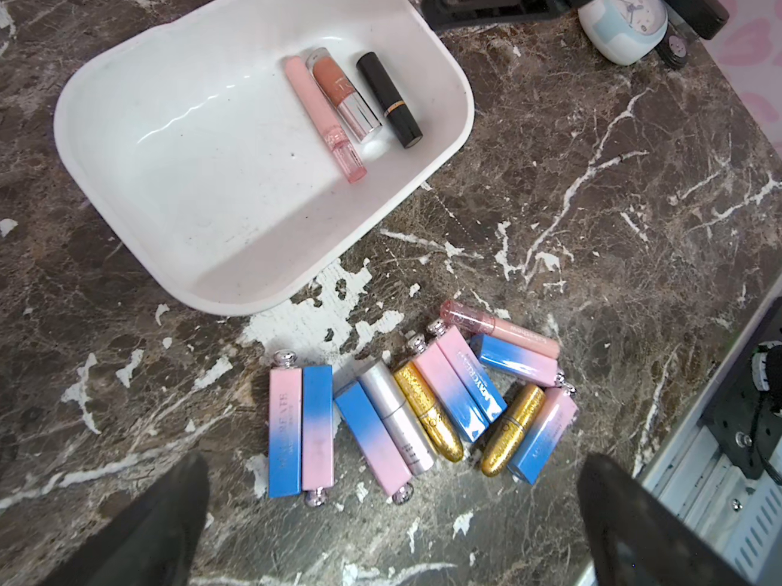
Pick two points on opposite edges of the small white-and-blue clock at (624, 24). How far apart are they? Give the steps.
Real span ≈ 9.6 cm
Edges: (592, 44), (662, 1)
Span in pixels = √((662 − 592)² + (44 − 1)²) = 82 px
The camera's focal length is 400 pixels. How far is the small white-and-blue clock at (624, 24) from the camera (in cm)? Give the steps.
Distance = focal length × real span ÷ span in pixels = 400 × 9.6 ÷ 82 = 46.8 cm
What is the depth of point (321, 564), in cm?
25.6
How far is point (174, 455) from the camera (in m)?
0.24
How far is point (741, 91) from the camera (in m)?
0.57
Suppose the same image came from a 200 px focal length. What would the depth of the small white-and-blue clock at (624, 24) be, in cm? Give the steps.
Distance = focal length × real span ÷ span in pixels = 200 × 9.6 ÷ 82 = 23.4 cm
